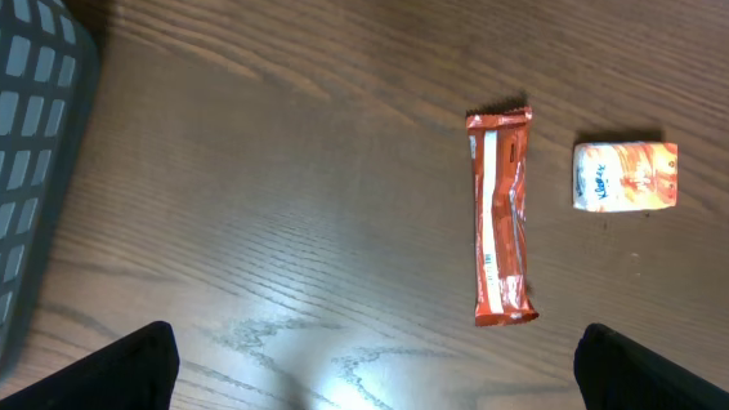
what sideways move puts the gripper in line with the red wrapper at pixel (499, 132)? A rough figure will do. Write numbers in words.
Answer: ten centimetres to the right
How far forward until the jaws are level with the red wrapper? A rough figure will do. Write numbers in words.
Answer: twenty-six centimetres
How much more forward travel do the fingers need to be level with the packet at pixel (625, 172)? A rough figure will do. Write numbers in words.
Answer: twenty-three centimetres
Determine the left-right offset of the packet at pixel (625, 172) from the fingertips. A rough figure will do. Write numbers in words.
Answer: twenty centimetres to the right
